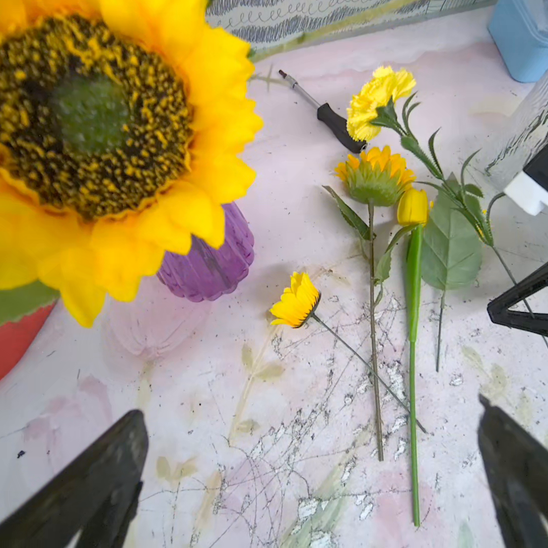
**First claim: the big sunflower seen at <47, 100> is not nearer the camera than the small sunflower seen at <295, 308>. Second claim: the small sunflower seen at <295, 308> is not nearer the camera than the big sunflower seen at <47, 100>. Which is mistaken, the first claim or the second claim?**
The first claim

**Sweeping your gaze up the frame from its lower edge, which would you notice first, the small sunflower seen at <295, 308> or the big sunflower seen at <47, 100>?**
The small sunflower

**If the small sunflower seen at <295, 308> and the big sunflower seen at <47, 100> were towed in a line straight toward the camera, would the small sunflower seen at <295, 308> be in front?**
No

**In this frame rotated by 180 degrees, is the small sunflower seen at <295, 308> to the left or right of the big sunflower seen at <47, 100>?**
Left

**If this photo were printed mirror-reversed across a two-page spread, which page would the big sunflower seen at <47, 100> be on, right or left?**
Right

